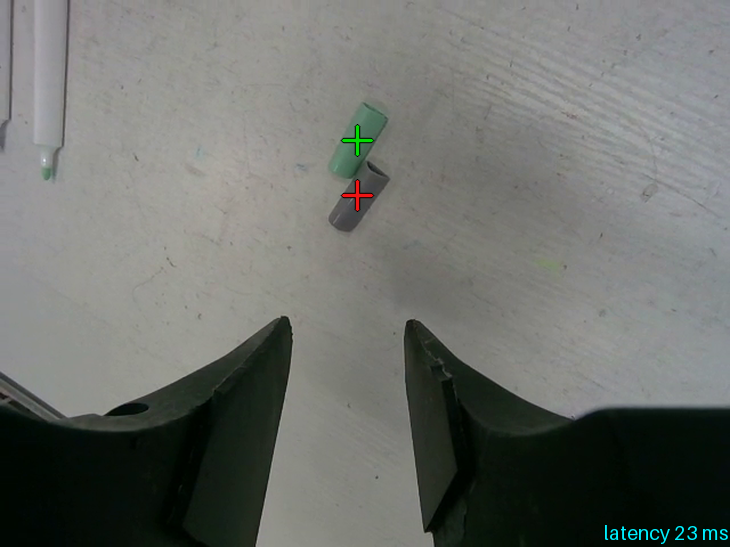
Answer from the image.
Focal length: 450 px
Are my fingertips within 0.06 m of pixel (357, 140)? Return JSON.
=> {"estimate": false}
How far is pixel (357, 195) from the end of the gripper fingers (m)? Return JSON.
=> {"estimate_m": 0.065}
